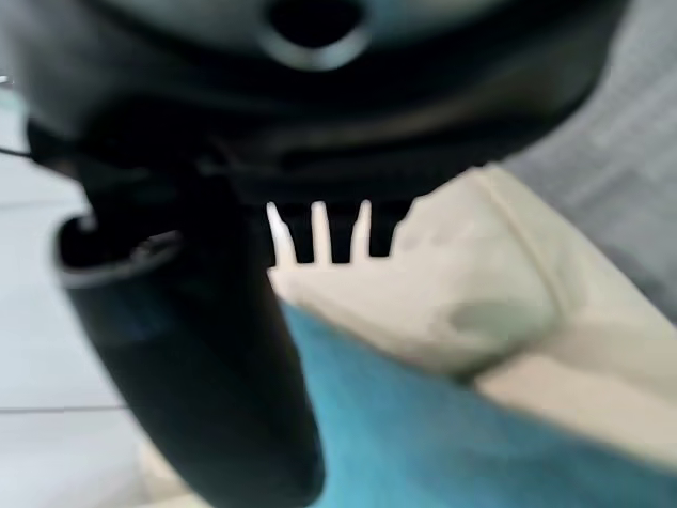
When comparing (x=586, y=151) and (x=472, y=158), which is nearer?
(x=472, y=158)

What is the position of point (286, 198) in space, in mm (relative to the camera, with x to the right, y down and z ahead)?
(-11, -12, 71)

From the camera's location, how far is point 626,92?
0.589m

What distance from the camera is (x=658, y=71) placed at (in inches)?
21.90

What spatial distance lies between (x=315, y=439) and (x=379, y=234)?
0.070 m

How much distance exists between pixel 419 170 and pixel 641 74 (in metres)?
0.790

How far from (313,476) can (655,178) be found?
0.712 meters

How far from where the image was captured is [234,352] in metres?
0.068

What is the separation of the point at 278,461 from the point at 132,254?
0.066 meters

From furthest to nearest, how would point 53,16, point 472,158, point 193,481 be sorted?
point 193,481 > point 472,158 > point 53,16

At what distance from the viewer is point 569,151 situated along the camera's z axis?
25.40 inches

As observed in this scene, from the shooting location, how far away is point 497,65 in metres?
0.046

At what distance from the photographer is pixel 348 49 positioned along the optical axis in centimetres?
4.4

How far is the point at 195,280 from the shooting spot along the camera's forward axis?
0.201 ft

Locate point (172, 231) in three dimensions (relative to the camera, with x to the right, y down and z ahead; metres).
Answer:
(-0.032, -0.004, 0.062)

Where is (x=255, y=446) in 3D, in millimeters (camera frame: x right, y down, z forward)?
(-21, 50, 81)

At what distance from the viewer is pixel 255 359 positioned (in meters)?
0.072

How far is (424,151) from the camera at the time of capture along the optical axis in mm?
58

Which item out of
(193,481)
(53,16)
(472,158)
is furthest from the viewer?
(193,481)

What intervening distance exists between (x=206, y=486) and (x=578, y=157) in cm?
77.8

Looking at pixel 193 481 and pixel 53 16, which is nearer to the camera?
pixel 53 16

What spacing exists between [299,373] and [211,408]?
0.024 meters

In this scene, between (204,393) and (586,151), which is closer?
(204,393)
